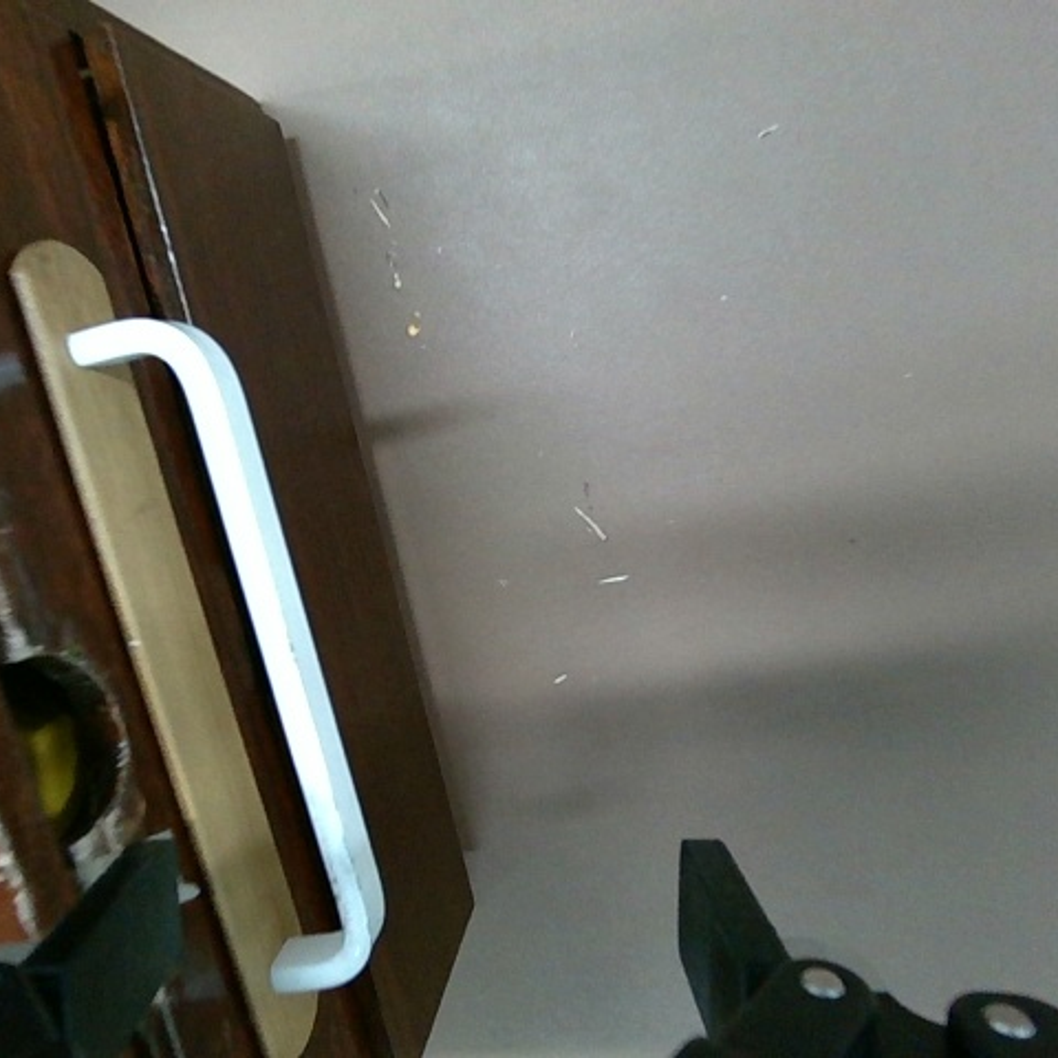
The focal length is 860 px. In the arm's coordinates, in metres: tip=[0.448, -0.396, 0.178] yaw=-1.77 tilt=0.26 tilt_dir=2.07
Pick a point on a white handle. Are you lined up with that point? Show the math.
White handle: pixel (327, 959)
Going straight down, the gripper lands at: (549, 578)
Offset right in the picture ≈ -0.032 m
Offset up in the picture ≈ -0.046 m
Picture right, in the arm's axes = (cos(yaw), sin(yaw)) = (cos(-1.77), sin(-1.77)) = (-0.198, -0.980)
Picture up, in the arm's axes = (-sin(yaw), cos(yaw)) = (0.980, -0.198)
Move = offset right × picture right + offset up × picture up = -0.032 × (-0.198, -0.980) + (-0.046) × (0.980, -0.198) = (-0.039, 0.040) m
Goal = tip + move = (0.448, -0.396) + (-0.039, 0.040) = (0.409, -0.356) m
Distance to move = √((-0.039)² + 0.040²) = 0.056 m
Lined up (within 0.02 m)? 0.056 ≥ 0.02, so no
